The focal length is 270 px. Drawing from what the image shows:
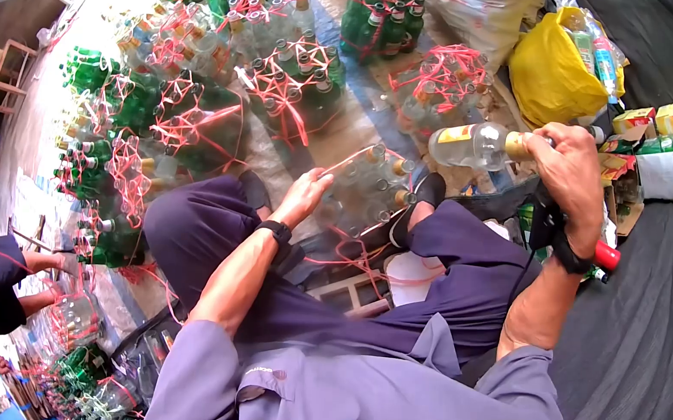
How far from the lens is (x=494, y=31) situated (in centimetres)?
60.1

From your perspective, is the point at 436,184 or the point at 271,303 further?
the point at 436,184

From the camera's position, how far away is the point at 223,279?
0.321m

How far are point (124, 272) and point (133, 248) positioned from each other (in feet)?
0.627

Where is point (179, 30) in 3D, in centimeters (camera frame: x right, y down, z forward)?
(-44.9, -51.4, 52.9)

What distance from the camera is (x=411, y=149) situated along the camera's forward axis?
0.784 m

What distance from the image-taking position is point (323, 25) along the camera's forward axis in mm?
749

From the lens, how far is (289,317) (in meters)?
0.445

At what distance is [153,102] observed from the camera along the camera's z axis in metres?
0.595

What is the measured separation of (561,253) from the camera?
21.0cm

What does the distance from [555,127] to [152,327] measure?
4.021 ft

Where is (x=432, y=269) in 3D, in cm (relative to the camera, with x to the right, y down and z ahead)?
(29.5, 18.3, 76.3)

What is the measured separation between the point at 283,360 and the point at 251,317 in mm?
130

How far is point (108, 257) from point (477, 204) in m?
1.221

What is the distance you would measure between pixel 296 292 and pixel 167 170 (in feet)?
1.741

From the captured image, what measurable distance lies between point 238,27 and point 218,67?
171 millimetres

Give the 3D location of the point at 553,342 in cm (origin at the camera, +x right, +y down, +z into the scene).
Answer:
(28.6, 17.5, 22.7)

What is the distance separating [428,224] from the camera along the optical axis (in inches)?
24.43

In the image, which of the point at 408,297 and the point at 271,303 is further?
the point at 408,297

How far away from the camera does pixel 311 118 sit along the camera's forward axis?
2.251ft
